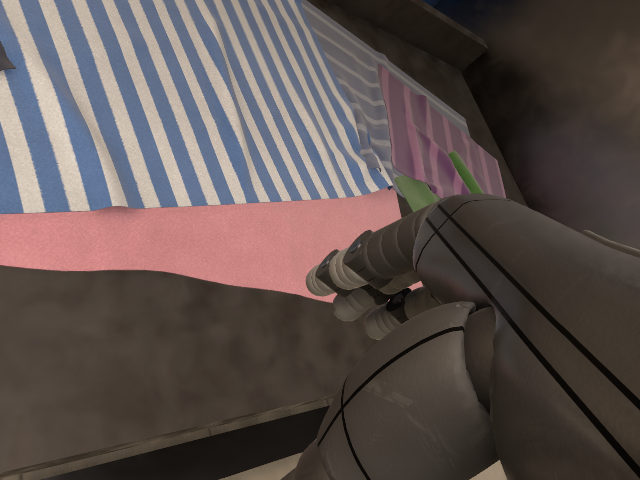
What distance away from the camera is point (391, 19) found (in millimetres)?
1032

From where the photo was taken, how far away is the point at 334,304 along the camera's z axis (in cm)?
18.7

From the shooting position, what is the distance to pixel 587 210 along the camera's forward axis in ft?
3.465

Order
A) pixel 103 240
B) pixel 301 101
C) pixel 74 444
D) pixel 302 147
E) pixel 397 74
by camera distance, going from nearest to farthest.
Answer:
pixel 74 444 < pixel 103 240 < pixel 302 147 < pixel 301 101 < pixel 397 74

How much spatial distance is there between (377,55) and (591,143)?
492 mm

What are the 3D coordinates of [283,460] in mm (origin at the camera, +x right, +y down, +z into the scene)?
(-90, 544, 1241)

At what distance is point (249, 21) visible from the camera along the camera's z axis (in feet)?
2.388

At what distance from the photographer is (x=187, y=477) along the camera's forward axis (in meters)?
1.031

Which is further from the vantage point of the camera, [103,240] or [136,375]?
[103,240]

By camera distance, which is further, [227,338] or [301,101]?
[301,101]

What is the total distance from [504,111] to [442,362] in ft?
4.085

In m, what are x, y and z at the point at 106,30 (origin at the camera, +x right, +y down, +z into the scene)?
(-0.227, -0.223, 0.535)

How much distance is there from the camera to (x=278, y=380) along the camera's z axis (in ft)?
1.548

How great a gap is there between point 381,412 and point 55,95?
47.1cm

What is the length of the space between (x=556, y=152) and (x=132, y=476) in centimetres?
110.2

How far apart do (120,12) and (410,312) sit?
1.779 ft

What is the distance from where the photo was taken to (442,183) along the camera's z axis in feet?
2.914

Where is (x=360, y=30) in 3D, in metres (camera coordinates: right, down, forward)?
(0.078, -0.406, 0.975)

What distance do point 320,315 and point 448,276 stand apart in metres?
0.460

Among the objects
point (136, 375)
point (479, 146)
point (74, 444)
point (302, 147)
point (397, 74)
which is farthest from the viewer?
point (479, 146)

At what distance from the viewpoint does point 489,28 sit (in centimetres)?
123.8

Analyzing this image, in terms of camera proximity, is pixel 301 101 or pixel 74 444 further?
pixel 301 101

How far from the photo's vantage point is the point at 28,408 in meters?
0.333
